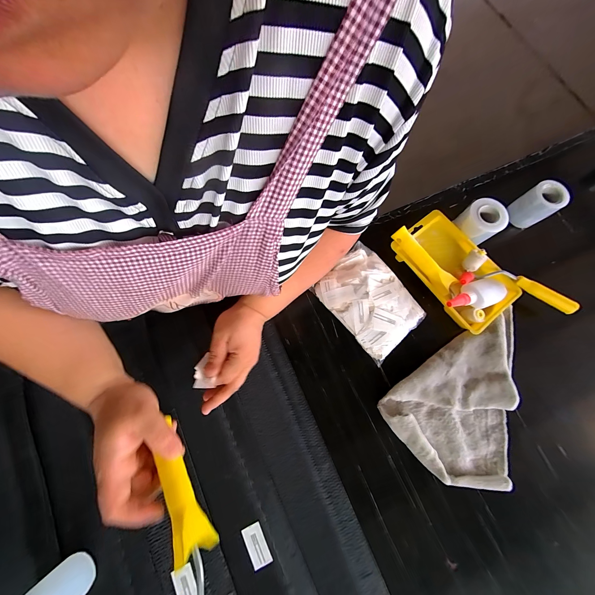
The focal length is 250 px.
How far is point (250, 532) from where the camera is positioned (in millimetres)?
345

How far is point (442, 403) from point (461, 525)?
17.1 cm

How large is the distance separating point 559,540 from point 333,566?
327mm

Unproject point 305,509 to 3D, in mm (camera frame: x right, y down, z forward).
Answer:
(11, 308, 363)

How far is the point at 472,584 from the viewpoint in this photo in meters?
0.348

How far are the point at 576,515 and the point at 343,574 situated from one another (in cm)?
34.9

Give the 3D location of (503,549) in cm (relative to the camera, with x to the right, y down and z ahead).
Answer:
(29.6, 36.3, 35.9)

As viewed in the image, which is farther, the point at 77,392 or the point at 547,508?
the point at 547,508

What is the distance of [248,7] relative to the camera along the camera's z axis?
12.0cm

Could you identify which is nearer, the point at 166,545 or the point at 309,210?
the point at 309,210

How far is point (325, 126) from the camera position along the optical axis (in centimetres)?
17.2

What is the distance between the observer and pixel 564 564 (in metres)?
0.350

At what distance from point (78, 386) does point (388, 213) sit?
53.8cm

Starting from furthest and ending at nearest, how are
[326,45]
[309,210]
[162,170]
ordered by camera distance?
[309,210] > [162,170] > [326,45]

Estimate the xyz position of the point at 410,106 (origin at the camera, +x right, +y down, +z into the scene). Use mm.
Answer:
(84, -143, 187)

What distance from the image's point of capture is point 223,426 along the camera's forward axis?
1.241 ft

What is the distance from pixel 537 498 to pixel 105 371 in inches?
24.61

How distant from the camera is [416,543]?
1.184 feet

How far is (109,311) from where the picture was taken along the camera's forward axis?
0.859 ft

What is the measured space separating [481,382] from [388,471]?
19.9cm

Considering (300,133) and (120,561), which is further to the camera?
(120,561)

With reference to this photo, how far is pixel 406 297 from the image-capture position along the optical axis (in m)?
0.425

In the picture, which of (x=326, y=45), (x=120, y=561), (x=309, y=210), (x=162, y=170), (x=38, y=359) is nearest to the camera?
(x=326, y=45)
